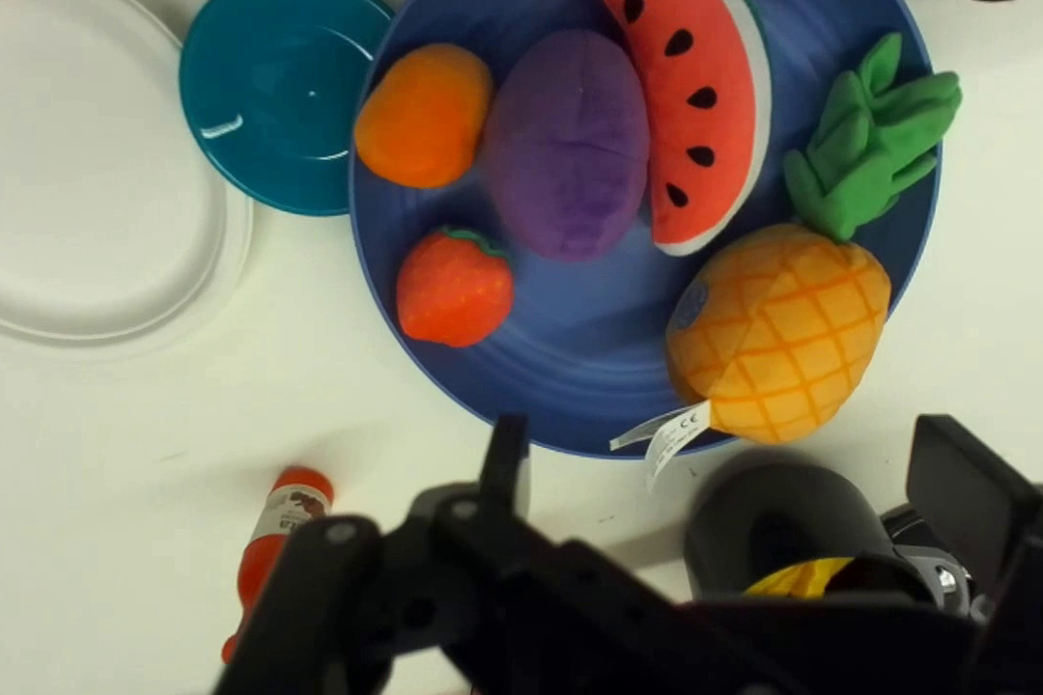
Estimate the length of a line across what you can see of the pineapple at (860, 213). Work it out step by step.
Actual size ≈ 16.5 cm
Edges: (710, 423), (956, 80)
Size in pixels = sqrt((956 - 710)^2 + (423 - 80)^2) = 422 px
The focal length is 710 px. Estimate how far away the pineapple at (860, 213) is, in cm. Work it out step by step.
Distance from the camera = focal length * actual size / size in pixels = 710 * 16.5 / 422 = 27.8 cm
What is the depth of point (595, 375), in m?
0.367
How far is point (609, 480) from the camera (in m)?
0.402
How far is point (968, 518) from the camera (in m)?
0.135
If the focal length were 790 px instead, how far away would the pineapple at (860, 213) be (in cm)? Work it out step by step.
Distance from the camera = focal length * actual size / size in pixels = 790 * 16.5 / 422 = 30.9 cm
